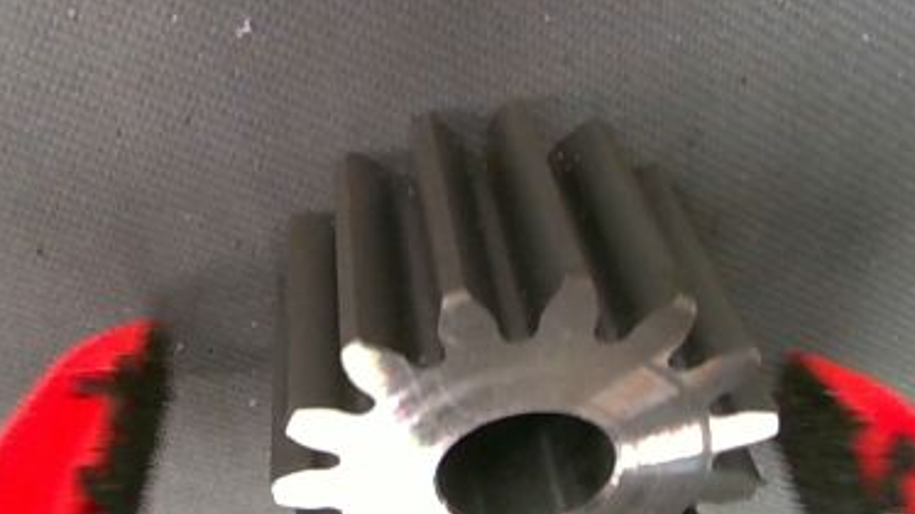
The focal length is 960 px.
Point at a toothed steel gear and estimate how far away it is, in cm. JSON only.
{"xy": [519, 365], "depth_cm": 7.3}
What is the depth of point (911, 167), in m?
0.095
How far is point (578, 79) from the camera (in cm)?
8.6
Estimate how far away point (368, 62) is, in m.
0.083
